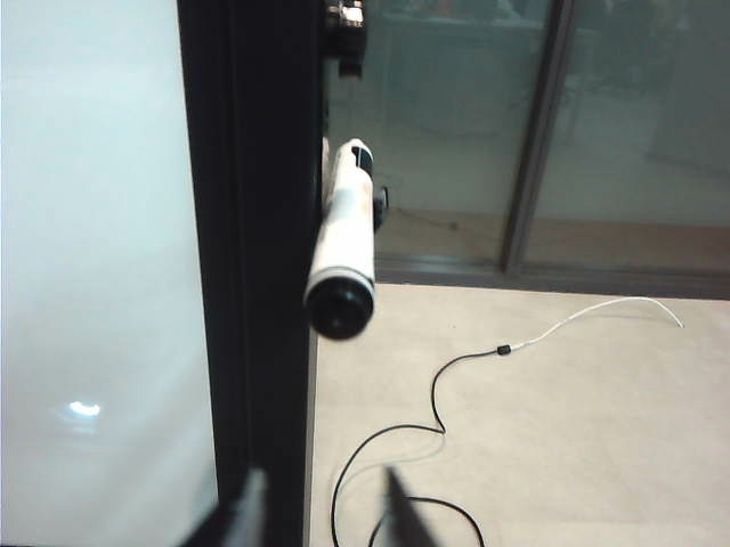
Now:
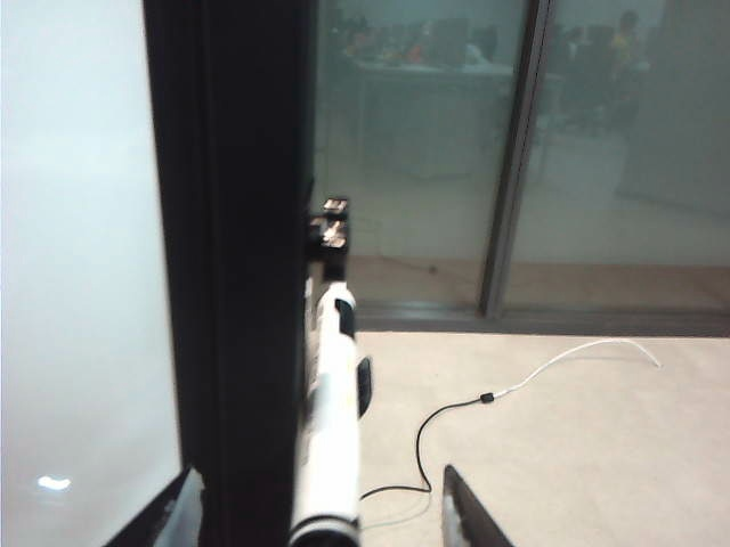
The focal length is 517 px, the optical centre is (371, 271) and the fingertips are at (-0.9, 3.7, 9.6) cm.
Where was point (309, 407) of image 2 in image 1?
[326, 212]
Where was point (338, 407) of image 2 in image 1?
[354, 209]
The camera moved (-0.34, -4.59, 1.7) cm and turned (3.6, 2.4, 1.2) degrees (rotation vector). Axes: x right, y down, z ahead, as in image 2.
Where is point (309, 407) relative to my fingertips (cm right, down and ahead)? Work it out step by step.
Match in image 1: (326, 212)
Lens distortion: small
With the camera's turn undone = (326, 212) rotated by (-3.6, -2.4, -1.2) degrees = (303, 246)
Shift in y = 246 − 407 = -161 px
Pixels from centre = 246 − 271 = -25 px
Depth = (focal length × move down − pixels from centre × move ahead) ÷ shift = (517 × (-4.59) − (-25) × 1.7) ÷ (-161) = (-2373.03 − (-42.5)) ÷ (-161) = -2330.53 ÷ (-161) = 14.5 cm
Right of the camera = (x − centre x) × depth ÷ focal length = (309 − 371) × 14.5 ÷ 517 = -1.7 cm
Down from the camera = (y − centre y) × depth ÷ focal length = (407 − 271) × 14.5 ÷ 517 = 3.8 cm
From the fingertips = (right, down, depth) − fingertips = (-1.7, 3.8, 14.5) − (-0.9, 3.7, 9.6) = (-0.8, 0.1, 4.9) cm
Would the fingertips close on that exact spot? no
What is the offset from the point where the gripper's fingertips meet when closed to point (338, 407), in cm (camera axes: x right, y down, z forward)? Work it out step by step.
Match in image 1: (354, 209)
Lens distortion: small
With the camera's turn undone = (354, 209) rotated by (-3.6, -2.4, -1.2) degrees = (331, 242)
Shift in y = 242 − 407 = -165 px
Pixels from centre = 242 − 271 = -29 px
Depth = (focal length × move down − pixels from centre × move ahead) ÷ shift = (517 × (-4.59) − (-29) × 1.7) ÷ (-165) = (-2373.03 − (-49.3)) ÷ (-165) = -2323.73 ÷ (-165) = 14.1 cm
Right of the camera = (x − centre x) × depth ÷ focal length = (338 − 371) × 14.1 ÷ 517 = -0.9 cm
Down from the camera = (y − centre y) × depth ÷ focal length = (407 − 271) × 14.1 ÷ 517 = 3.7 cm
From the fingertips = (right, down, depth) − fingertips = (-0.9, 3.7, 14.1) − (-0.9, 3.7, 9.6) = (0.0, 0.0, 4.5) cm
Would the fingertips close on that exact spot? no
